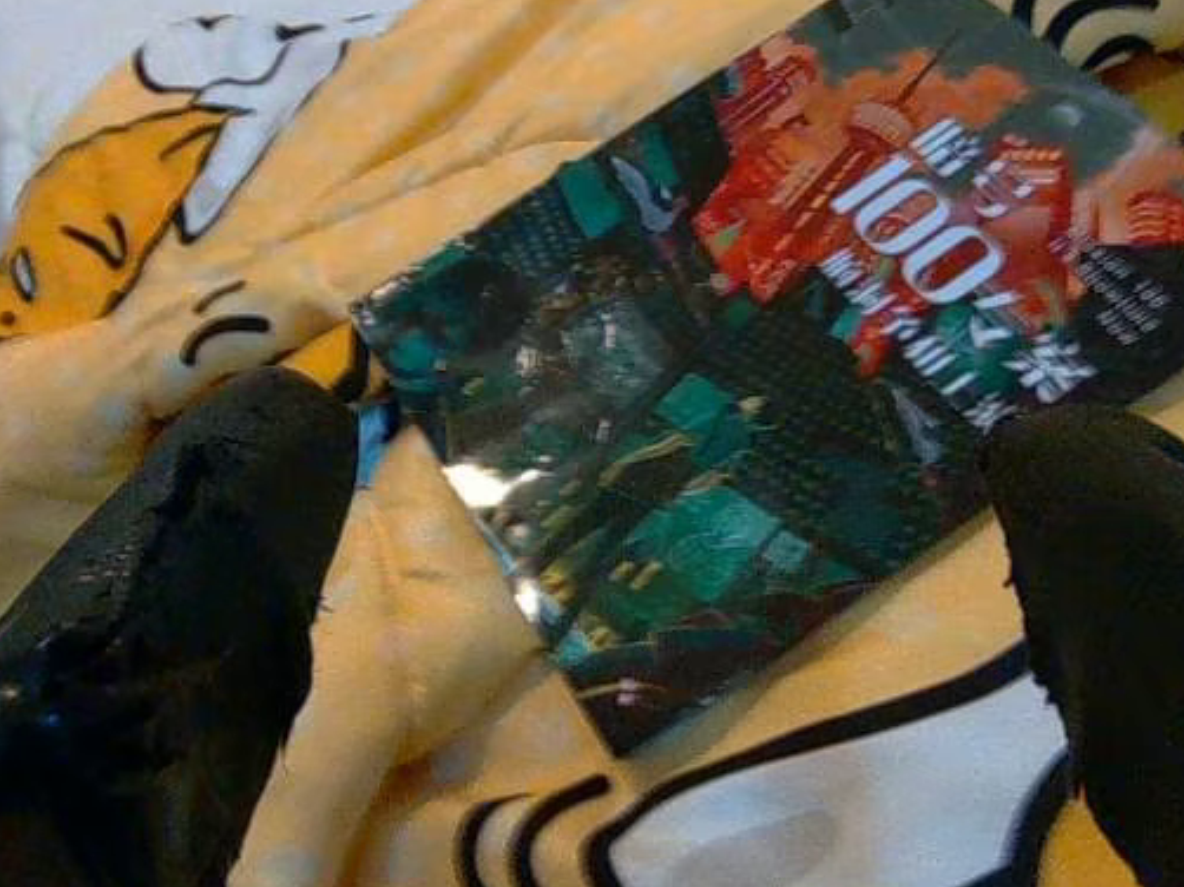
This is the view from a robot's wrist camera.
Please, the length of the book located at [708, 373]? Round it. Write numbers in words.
twenty centimetres
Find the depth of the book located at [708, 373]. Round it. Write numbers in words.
twenty-four centimetres
